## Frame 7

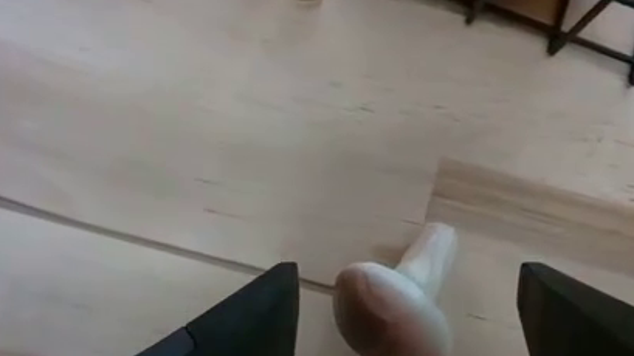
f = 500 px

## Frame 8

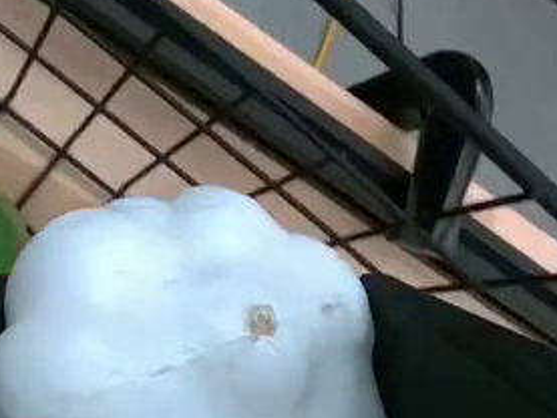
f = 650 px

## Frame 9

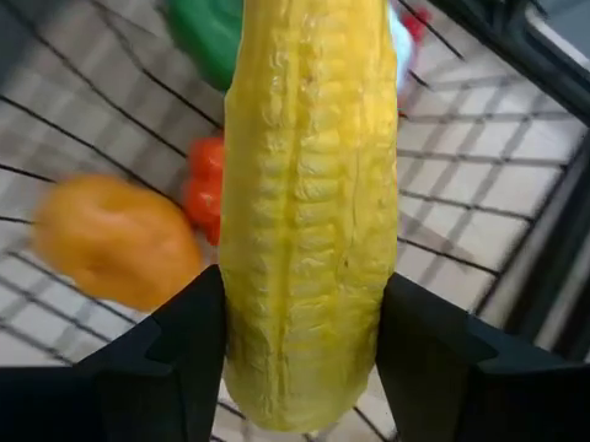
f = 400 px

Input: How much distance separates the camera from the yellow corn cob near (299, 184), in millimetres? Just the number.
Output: 78
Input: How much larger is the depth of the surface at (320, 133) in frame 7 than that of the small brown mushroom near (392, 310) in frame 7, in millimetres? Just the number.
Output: 38
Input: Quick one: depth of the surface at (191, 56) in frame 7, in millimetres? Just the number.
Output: 149
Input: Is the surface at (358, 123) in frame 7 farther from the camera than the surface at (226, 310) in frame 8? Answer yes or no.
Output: yes
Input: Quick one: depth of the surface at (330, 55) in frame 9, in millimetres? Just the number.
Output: 76
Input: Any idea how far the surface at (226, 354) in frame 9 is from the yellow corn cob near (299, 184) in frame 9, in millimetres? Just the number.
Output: 44
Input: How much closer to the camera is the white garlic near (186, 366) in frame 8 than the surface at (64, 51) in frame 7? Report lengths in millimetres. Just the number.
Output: 73
